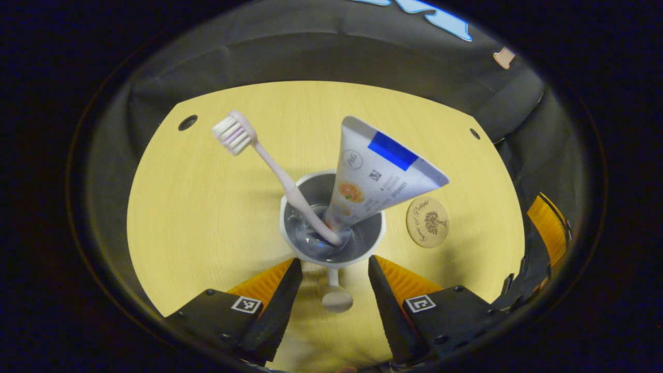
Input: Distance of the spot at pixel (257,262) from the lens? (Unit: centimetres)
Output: Looks like 17.7cm.
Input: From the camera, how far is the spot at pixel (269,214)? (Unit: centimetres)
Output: Depth: 20.5cm.
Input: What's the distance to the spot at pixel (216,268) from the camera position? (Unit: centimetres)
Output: 16.1cm.
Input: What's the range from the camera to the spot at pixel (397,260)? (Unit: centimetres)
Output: Around 20.5cm.
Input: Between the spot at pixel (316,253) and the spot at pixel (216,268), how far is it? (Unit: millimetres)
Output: Straight line: 146mm.
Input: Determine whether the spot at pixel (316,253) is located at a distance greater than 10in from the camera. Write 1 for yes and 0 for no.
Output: 0
